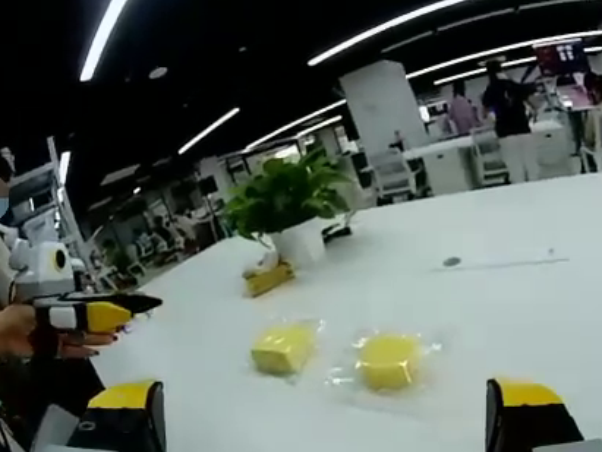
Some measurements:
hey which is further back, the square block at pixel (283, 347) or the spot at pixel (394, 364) the square block at pixel (283, 347)
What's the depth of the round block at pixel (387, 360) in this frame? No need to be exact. 33 centimetres
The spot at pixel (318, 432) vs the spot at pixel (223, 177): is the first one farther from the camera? nope
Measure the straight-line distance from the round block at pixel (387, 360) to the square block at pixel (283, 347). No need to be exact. 17 centimetres
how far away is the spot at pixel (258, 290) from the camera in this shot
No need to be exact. 81 centimetres
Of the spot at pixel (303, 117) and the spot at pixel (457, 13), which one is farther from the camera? the spot at pixel (303, 117)
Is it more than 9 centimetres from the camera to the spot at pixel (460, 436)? yep
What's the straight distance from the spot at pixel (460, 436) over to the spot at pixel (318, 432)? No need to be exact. 16 centimetres
